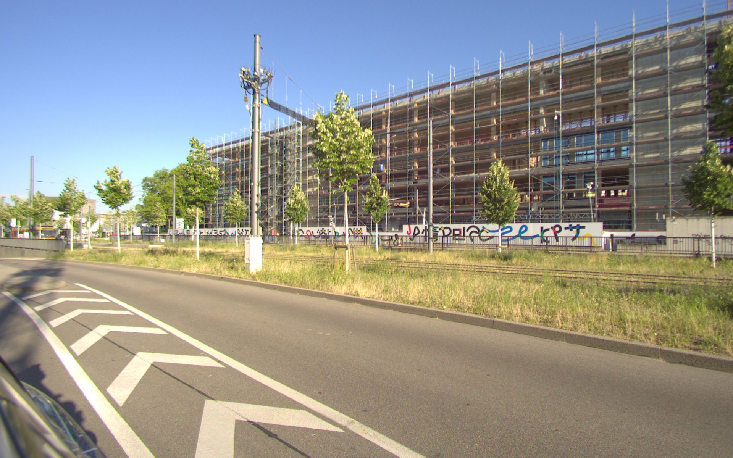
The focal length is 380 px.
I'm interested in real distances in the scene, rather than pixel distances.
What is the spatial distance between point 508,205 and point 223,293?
19.3 metres

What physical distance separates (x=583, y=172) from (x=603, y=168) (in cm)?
249

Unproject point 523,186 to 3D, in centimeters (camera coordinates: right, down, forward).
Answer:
(2150, -537, 5032)

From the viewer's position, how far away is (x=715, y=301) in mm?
7505

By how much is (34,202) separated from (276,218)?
3509 cm

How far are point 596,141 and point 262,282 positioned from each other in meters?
39.9

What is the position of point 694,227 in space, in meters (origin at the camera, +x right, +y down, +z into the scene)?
(25.73, -0.03, 29.39)

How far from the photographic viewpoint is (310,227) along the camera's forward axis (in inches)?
2558

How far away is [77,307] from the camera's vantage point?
7.96 meters

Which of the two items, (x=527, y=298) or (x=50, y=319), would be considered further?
(x=527, y=298)

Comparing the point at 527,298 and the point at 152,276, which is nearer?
the point at 527,298

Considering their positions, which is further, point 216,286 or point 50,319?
point 216,286

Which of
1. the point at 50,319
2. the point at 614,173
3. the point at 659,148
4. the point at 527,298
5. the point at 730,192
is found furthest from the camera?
the point at 614,173

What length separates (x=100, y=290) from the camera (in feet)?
34.5

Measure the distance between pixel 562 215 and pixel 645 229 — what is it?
7121 mm

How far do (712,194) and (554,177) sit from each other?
23476mm

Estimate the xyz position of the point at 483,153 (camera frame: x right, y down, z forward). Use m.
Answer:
(15.52, -9.16, 48.31)

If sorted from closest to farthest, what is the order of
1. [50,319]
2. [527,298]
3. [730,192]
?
[50,319] < [527,298] < [730,192]

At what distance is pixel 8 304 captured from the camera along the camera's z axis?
8.54m

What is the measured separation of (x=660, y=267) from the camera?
54.3 ft

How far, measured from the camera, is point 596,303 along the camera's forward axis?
7135mm

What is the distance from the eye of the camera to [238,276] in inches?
483

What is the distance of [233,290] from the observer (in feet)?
32.5
